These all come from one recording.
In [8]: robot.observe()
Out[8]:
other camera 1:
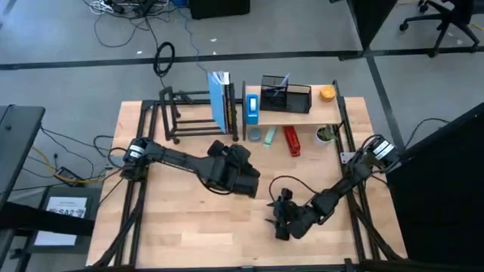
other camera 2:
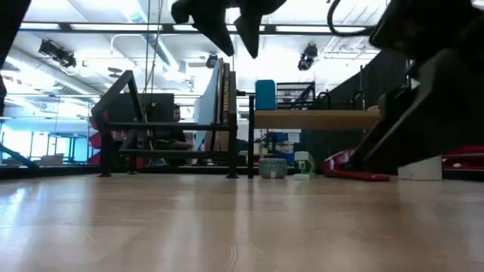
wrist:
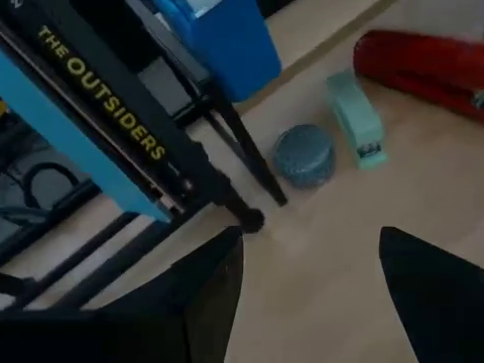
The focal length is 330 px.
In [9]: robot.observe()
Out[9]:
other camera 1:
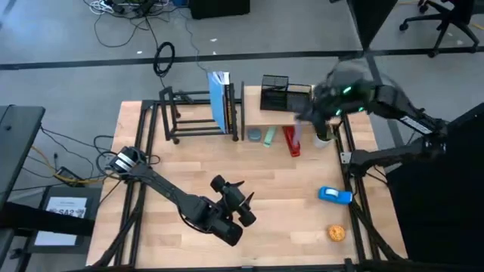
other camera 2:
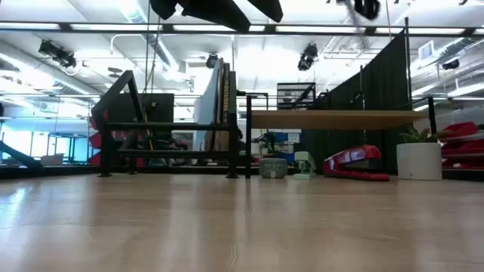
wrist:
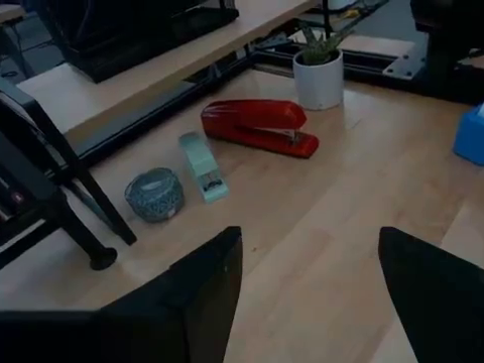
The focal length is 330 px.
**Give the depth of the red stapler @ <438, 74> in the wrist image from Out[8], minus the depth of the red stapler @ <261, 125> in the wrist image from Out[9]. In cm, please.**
-10 cm

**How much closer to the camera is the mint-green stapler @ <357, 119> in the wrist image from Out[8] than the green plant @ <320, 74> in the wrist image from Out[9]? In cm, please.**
15 cm

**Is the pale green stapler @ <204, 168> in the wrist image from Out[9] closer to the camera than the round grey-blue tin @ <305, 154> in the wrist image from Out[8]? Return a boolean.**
false

